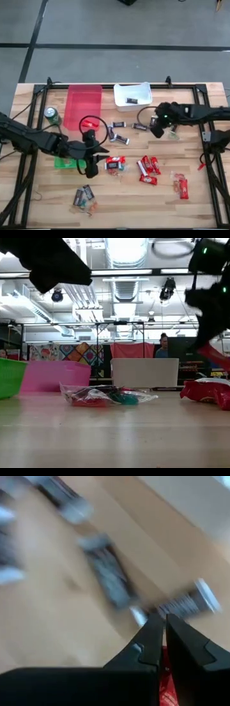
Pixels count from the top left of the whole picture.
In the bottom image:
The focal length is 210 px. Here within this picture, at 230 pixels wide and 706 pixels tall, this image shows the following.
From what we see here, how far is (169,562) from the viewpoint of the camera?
0.210 meters

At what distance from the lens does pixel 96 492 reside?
24.0cm

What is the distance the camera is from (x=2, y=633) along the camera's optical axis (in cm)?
22.0

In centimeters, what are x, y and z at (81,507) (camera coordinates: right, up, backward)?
(-3.6, 9.2, -23.5)

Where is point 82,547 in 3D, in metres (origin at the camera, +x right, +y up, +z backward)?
(-0.033, 0.046, -0.228)

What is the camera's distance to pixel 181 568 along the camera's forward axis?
20.7 centimetres

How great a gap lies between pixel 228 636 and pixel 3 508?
27.1cm

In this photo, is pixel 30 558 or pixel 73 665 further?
pixel 30 558

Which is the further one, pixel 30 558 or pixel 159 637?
pixel 30 558

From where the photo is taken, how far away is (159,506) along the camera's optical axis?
225 mm

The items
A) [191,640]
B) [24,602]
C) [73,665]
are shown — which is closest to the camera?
[191,640]

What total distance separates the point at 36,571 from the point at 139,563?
108 millimetres

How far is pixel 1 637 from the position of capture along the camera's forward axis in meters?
0.220

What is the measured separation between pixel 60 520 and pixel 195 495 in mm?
151

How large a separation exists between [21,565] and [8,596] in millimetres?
35

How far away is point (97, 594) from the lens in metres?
0.214

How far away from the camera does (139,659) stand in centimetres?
6.1
